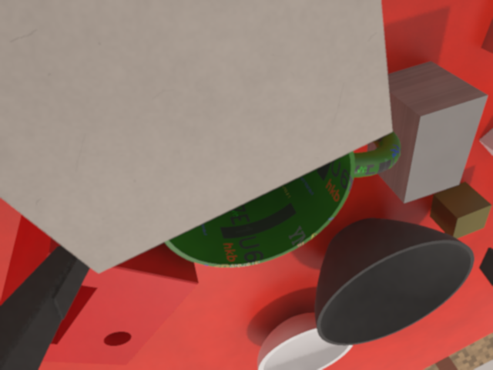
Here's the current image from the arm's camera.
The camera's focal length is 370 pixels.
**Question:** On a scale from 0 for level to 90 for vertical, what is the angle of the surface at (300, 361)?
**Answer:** 56 deg.

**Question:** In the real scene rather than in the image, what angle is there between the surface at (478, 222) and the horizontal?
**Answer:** 0 deg.

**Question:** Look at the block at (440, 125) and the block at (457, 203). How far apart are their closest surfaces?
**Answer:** 6.3 cm.

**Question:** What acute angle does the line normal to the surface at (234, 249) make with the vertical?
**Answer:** 90 deg.

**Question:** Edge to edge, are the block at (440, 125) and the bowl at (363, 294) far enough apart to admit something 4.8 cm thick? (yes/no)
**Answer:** No.

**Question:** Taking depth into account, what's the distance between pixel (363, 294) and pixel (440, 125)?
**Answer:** 17.8 cm.

